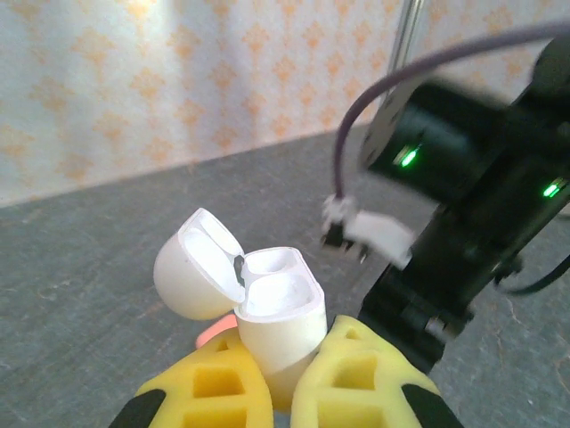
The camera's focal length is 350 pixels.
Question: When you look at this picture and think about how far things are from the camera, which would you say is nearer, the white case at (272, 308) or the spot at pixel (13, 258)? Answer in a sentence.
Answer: Comparing the white case at (272, 308) with the spot at pixel (13, 258), the nearer to the camera is the white case at (272, 308).

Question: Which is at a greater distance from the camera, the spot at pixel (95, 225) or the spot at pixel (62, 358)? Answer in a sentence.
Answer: Comparing the spot at pixel (62, 358) and the spot at pixel (95, 225), the more distant object is the spot at pixel (95, 225).

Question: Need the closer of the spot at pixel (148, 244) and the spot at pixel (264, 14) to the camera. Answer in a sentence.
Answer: When the spot at pixel (148, 244) and the spot at pixel (264, 14) are compared by distance to the camera, the closer is the spot at pixel (148, 244).

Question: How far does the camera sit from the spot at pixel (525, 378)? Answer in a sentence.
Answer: The spot at pixel (525, 378) lies at roughly 384 millimetres from the camera.

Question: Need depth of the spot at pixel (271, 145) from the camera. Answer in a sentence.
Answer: The spot at pixel (271, 145) has a depth from the camera of 800 millimetres.

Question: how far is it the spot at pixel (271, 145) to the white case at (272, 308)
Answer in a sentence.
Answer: The distance separating the spot at pixel (271, 145) and the white case at (272, 308) is roughly 742 millimetres.

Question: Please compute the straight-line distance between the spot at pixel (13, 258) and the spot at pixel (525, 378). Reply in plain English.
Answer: Straight-line distance, the spot at pixel (13, 258) to the spot at pixel (525, 378): 650 millimetres.

